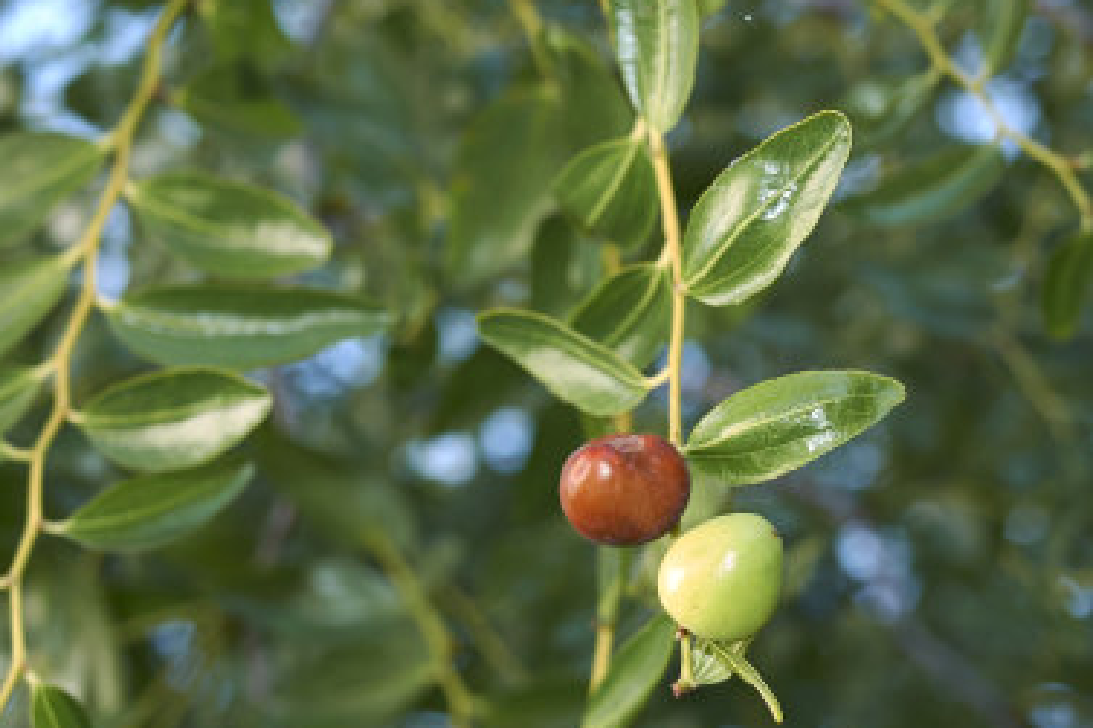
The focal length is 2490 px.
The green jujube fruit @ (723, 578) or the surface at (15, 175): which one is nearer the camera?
green jujube fruit @ (723, 578)
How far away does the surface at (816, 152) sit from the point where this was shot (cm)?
43.2
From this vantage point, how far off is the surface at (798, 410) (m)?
0.427
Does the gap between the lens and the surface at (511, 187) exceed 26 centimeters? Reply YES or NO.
YES
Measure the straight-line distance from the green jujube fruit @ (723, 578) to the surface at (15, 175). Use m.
0.272
